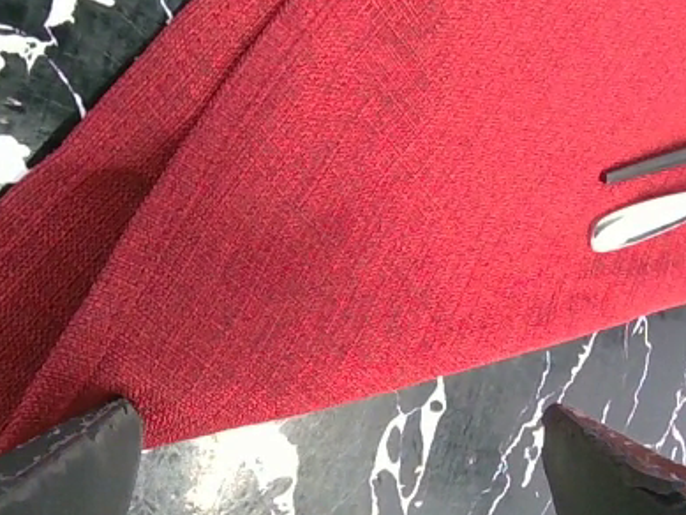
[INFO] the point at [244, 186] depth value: 16 cm
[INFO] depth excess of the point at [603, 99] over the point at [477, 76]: 4 cm
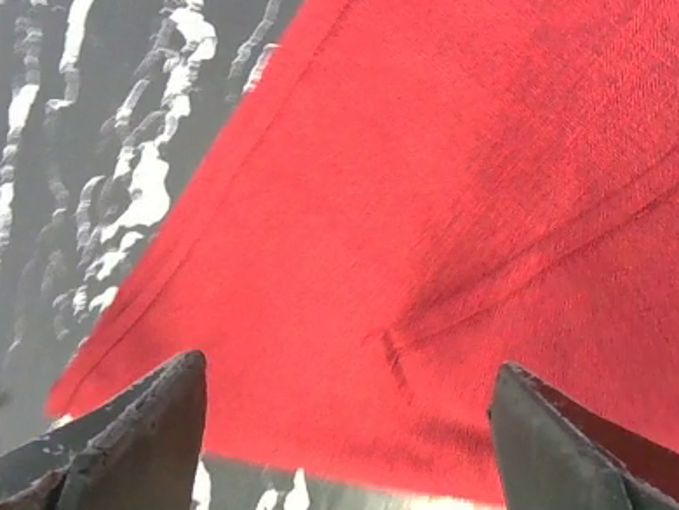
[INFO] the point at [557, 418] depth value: 11 cm
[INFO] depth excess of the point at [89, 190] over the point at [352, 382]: 10 cm
